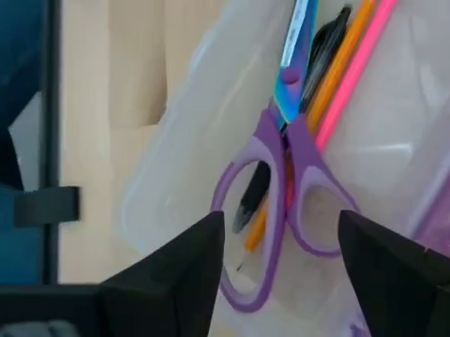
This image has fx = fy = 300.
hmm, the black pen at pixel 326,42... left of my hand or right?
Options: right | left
right
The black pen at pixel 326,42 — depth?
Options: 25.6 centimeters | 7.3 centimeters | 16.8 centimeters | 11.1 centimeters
16.8 centimeters
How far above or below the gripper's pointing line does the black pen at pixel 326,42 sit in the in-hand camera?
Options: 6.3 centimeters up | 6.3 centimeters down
6.3 centimeters up
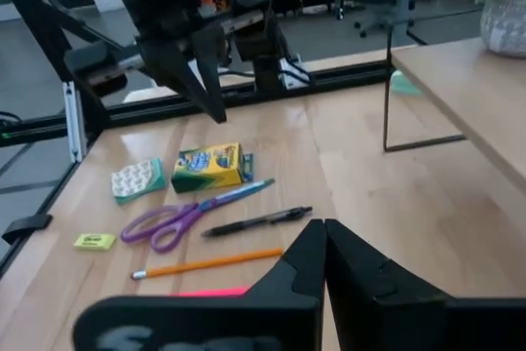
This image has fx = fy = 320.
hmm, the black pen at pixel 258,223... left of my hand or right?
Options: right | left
left
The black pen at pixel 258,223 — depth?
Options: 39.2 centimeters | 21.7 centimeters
39.2 centimeters
